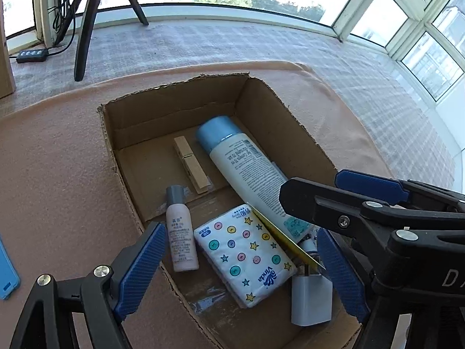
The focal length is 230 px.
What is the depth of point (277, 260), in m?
0.166
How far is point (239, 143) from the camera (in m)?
0.213
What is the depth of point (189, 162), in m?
0.205
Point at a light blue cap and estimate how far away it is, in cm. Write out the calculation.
Pixel: (219, 129)
Opposite edges: (200, 143), (232, 121)
Apparent size = sqrt((232 - 200)**2 + (143 - 121)**2) = 39 px
Actual size ~ 3.9 cm
Distance = focal length * actual size / apparent size = 230 * 3.9 / 39 = 23.0 cm
